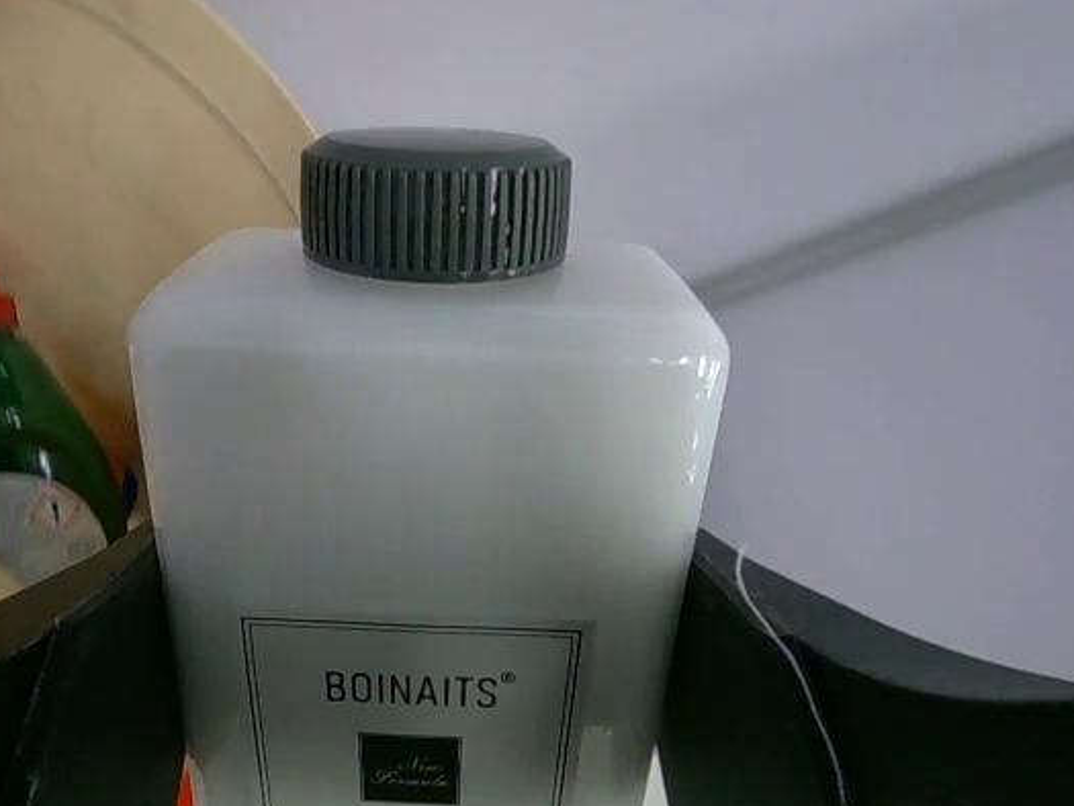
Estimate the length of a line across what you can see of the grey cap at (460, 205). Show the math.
True size ≈ 3.6 cm
Edges: (301, 205), (569, 205)
Size in pixels = 569 − 301 = 268 px
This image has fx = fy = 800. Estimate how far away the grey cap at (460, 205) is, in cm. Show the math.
Depth = focal length × true size ÷ size in pixels = 800 × 3.6 ÷ 268 = 10.7 cm
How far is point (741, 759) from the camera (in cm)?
9.3
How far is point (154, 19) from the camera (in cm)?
26.5
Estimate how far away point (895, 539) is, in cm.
75.6
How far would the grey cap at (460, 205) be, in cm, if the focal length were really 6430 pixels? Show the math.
Depth = focal length × true size ÷ size in pixels = 6430 × 3.6 ÷ 268 = 86.4 cm
